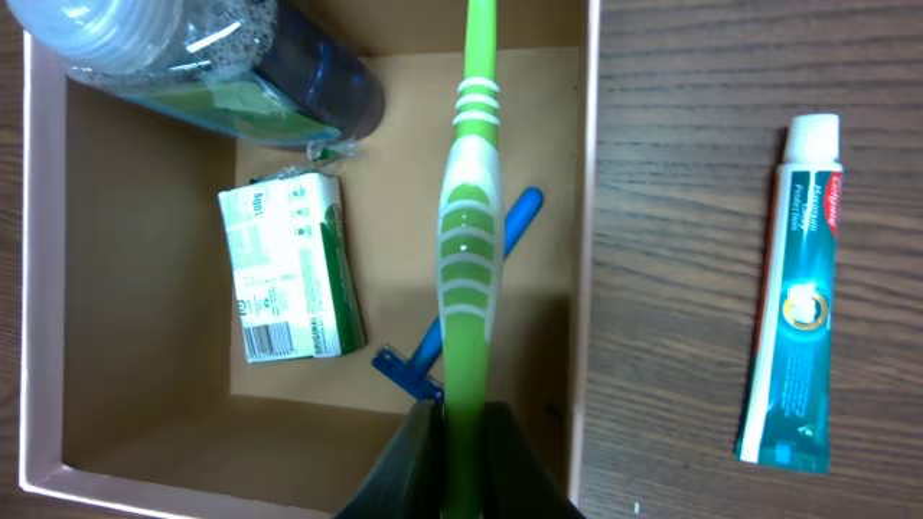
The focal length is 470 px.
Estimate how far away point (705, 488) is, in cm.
20.8
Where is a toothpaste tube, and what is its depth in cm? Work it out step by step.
Location: (792, 353)
Edge pixels: (781, 467), (798, 116)
Apparent size = sqrt((798 - 781)^2 + (467 - 116)^2) = 351 px
Actual size ≈ 14.6 cm
Depth = focal length * actual size / apparent size = 470 * 14.6 / 351 = 19.5 cm
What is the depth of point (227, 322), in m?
0.25
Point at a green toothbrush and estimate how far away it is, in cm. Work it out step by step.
Location: (469, 229)
Edge pixels: (437, 259), (500, 259)
Apparent size = 500 - 437 = 63 px
Actual size ≈ 1.2 cm
Depth = focal length * actual size / apparent size = 470 * 1.2 / 63 = 9.0 cm
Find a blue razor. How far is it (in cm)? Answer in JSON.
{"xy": [522, 216], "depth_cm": 21.7}
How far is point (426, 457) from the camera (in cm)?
7.4
